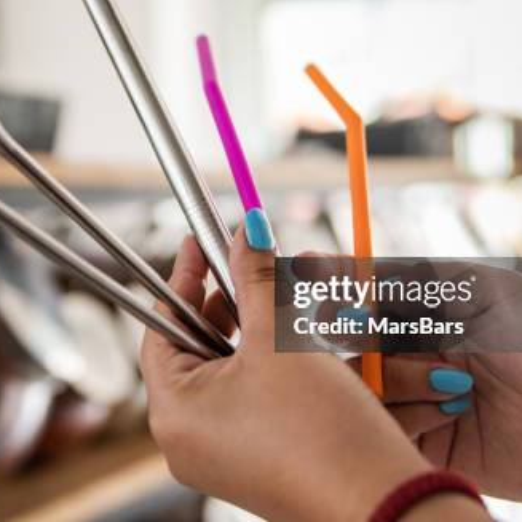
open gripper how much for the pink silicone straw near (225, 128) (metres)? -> 0.007 metres
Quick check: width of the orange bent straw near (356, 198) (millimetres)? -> 8 millimetres
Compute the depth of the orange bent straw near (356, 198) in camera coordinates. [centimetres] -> 67.3 centimetres
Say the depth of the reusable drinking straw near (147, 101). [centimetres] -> 66.4 centimetres
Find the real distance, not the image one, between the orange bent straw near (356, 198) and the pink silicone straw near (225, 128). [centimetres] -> 6.0 centimetres
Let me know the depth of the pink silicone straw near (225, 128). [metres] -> 0.682 metres
